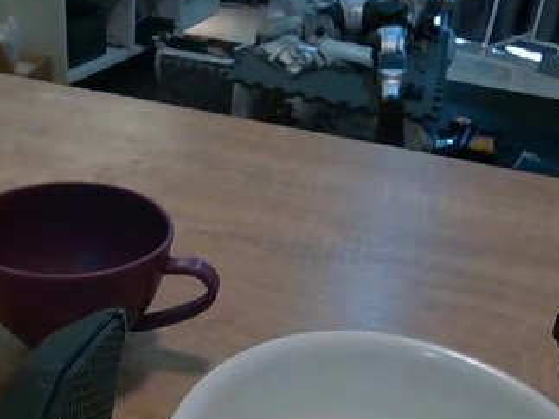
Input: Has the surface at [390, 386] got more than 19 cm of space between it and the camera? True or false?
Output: True
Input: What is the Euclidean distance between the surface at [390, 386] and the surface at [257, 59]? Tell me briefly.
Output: The surface at [257, 59] lies at a distance from the surface at [390, 386] of about 167.3 cm.
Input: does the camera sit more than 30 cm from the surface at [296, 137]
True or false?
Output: True
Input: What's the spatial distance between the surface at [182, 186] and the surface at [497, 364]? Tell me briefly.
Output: Straight-line distance, the surface at [182, 186] to the surface at [497, 364]: 26.1 cm.
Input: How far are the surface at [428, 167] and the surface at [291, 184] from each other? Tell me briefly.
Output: The distance from the surface at [428, 167] to the surface at [291, 184] is 14.0 cm.
